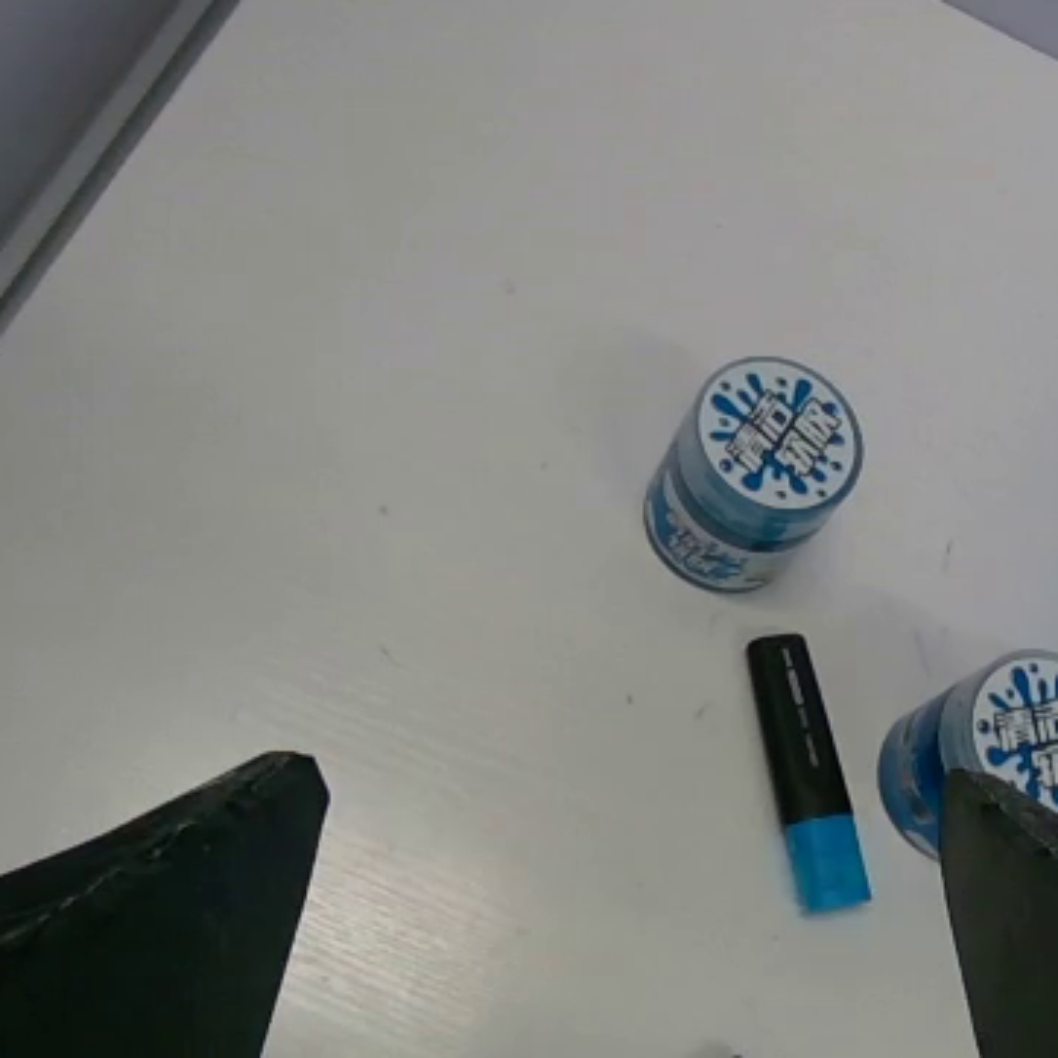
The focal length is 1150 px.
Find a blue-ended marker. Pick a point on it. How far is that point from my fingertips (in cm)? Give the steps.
Where the fingertips would meet: at (622, 787), depth: about 14.9 cm
Blue-ended marker: at (802, 758), depth: about 42.4 cm
Ahead = object depth - fingertip depth = 42.4 - 14.9 = 27.5 cm
Right of the fingertips: about 5.5 cm
Down from the fingertips: about 2.0 cm
Distance = sqrt(ahead^2 + right^2 + down^2) = sqrt(27.5^2 + 5.5^2 + 2.0^2) = 28.1 cm
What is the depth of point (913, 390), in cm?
51.1
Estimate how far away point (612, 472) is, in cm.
45.9
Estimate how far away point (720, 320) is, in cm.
49.6
